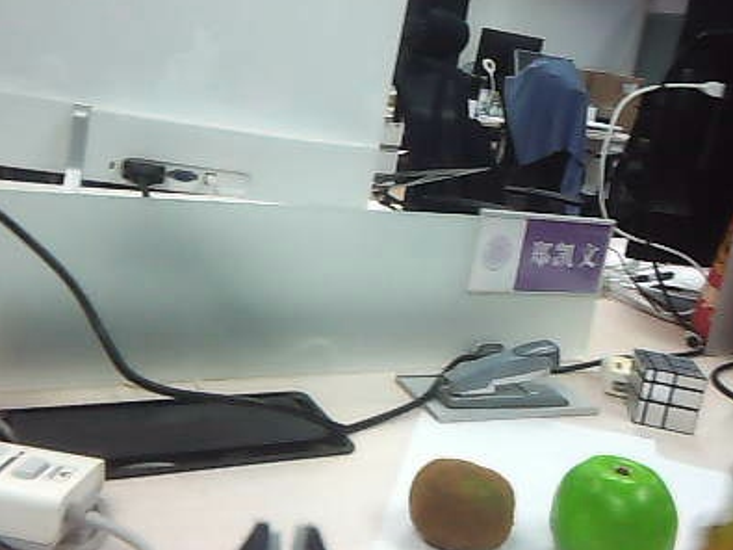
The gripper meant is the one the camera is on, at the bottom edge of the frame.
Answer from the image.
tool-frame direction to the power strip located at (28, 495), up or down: down
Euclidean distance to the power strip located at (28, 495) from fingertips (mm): 434
